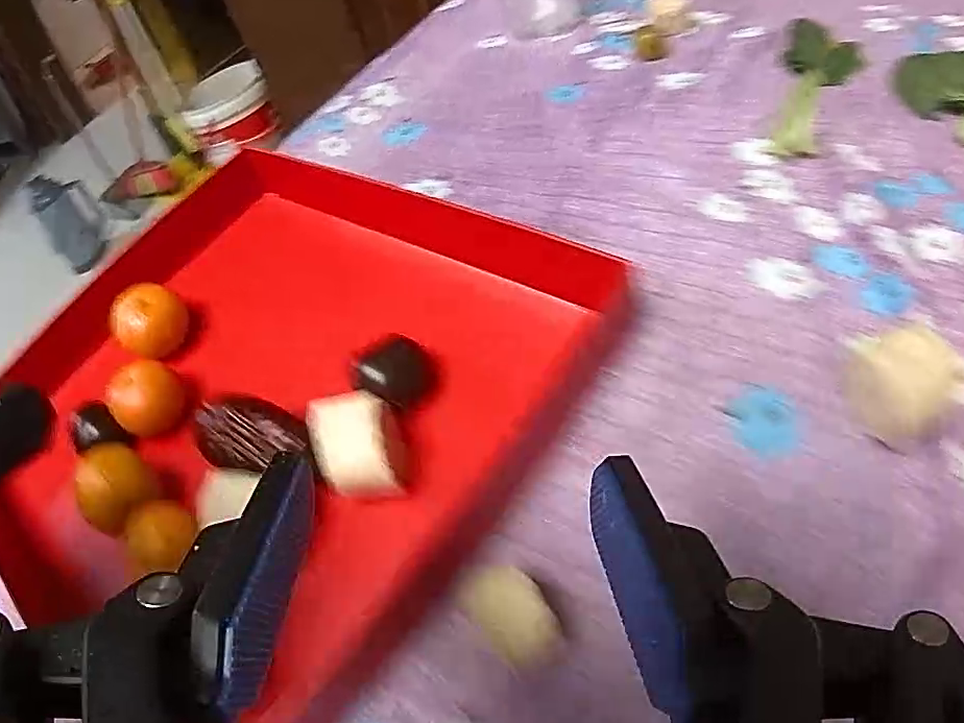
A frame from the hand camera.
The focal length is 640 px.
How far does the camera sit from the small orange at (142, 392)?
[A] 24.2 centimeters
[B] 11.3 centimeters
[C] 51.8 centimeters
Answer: A
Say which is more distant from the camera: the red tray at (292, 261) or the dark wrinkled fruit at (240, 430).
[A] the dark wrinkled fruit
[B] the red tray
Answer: B
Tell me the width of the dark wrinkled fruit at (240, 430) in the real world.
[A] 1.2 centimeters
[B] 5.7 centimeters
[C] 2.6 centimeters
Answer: C
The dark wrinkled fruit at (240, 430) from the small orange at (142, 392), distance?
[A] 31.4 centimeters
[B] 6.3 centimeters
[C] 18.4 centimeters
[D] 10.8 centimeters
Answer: B
